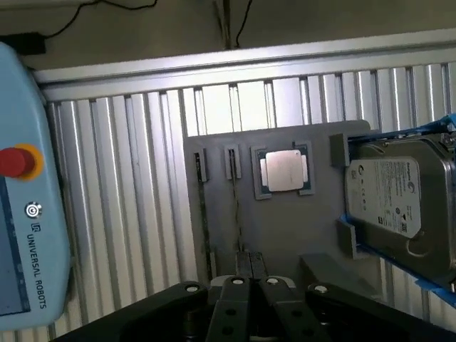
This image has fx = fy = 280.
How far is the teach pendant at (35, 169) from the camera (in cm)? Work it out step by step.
Physical span: about 25.7 cm
Opposite edges: (35, 82), (35, 326)
Apparent span = 326 - 82 = 244 px
Distance from the camera = focal length * physical span / apparent span = 280 * 25.7 / 244 = 29.5 cm
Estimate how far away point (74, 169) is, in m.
0.320
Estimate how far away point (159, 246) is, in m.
0.322
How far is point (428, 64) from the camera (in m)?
0.315
